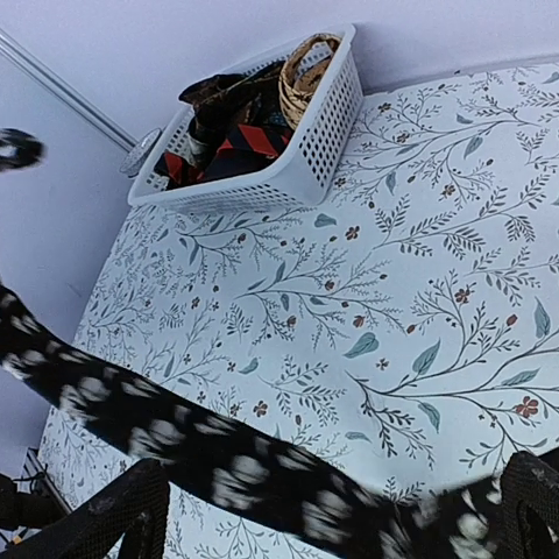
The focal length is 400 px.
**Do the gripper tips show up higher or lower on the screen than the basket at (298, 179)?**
lower

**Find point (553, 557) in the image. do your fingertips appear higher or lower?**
higher

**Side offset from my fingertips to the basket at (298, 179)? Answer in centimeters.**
left by 3.2cm

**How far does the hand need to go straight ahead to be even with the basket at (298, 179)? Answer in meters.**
0.343m

